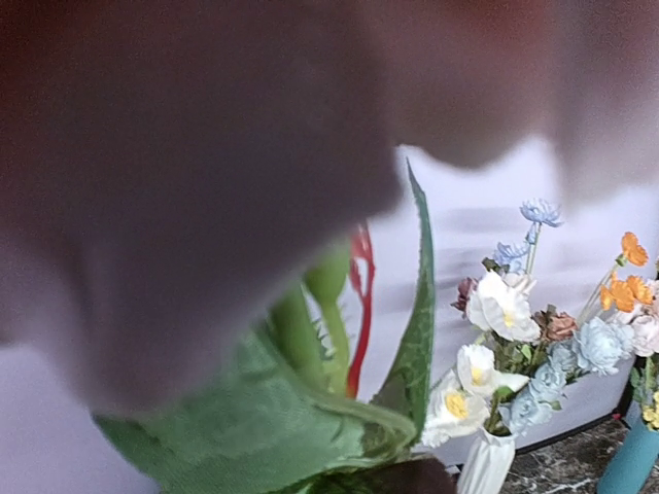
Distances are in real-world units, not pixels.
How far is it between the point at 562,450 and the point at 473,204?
652 mm

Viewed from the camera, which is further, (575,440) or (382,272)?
(575,440)

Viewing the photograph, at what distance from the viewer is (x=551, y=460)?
1.937ft

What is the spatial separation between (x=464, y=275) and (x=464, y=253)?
0.037 meters

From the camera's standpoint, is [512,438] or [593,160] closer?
[512,438]

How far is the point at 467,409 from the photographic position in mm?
226

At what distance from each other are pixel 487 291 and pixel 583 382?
70.8 cm

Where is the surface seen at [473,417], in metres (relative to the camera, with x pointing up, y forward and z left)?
(-0.125, 0.224, -0.112)

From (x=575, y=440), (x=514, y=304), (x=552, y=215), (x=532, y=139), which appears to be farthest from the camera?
(x=575, y=440)

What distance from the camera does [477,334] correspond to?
0.574 metres

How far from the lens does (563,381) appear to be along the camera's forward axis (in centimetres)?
37.2

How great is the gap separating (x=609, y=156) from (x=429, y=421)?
2.138 feet

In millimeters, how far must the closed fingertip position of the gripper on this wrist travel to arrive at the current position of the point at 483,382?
182

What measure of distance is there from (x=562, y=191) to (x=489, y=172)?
17.1cm

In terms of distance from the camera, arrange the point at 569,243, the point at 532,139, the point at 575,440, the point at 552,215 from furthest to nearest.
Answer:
the point at 575,440 > the point at 569,243 > the point at 532,139 > the point at 552,215

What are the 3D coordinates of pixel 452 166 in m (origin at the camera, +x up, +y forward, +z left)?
(0.124, 0.501, -0.200)

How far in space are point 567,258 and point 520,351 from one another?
0.285 meters

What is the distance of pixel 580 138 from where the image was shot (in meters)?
0.503

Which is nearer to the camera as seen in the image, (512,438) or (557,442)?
(512,438)

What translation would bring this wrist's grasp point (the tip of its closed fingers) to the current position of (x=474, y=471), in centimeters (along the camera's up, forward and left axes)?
(-31.4, 37.0, -25.0)

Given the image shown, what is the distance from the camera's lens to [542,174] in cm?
52.0

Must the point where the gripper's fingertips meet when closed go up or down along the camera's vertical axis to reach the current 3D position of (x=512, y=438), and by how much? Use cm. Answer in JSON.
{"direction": "down", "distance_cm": 23.7}

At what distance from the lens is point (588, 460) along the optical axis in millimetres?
552

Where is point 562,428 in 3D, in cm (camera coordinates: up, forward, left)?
(-45.5, 66.5, -61.1)

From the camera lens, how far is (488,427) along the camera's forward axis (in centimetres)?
45.8

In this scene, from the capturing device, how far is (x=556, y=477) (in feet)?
1.767
